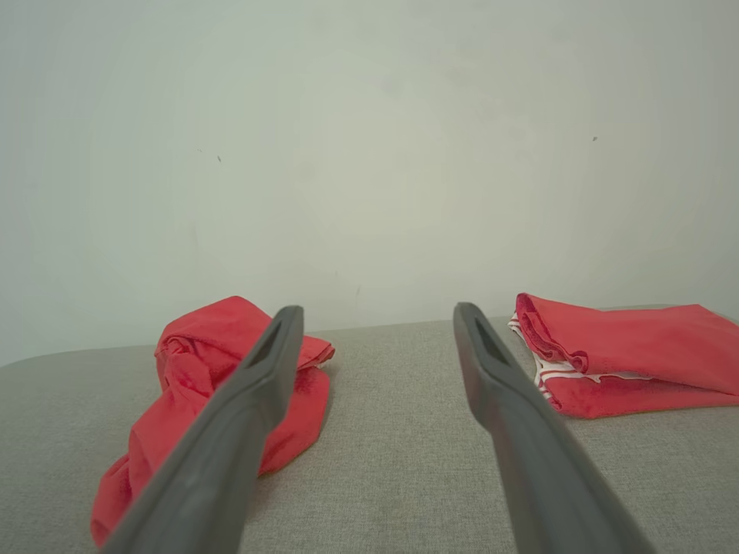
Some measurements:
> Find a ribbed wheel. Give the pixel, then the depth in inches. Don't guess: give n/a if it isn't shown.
n/a
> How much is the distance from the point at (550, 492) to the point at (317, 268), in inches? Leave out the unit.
24.0
